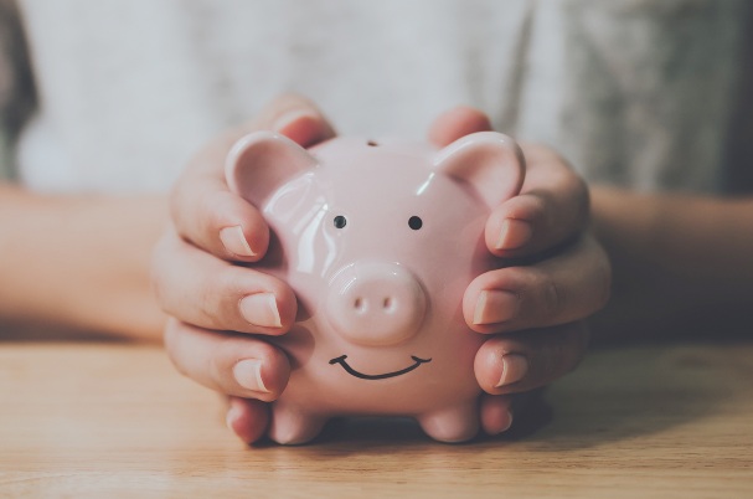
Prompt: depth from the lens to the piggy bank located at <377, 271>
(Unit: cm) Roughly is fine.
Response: about 39 cm

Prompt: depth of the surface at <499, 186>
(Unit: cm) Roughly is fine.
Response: about 41 cm

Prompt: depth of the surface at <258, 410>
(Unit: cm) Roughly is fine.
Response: about 41 cm

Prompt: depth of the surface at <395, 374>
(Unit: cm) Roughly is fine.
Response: about 40 cm

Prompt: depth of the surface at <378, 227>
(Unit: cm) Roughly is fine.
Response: about 39 cm

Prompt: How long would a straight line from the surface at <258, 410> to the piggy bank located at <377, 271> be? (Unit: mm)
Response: about 67 mm

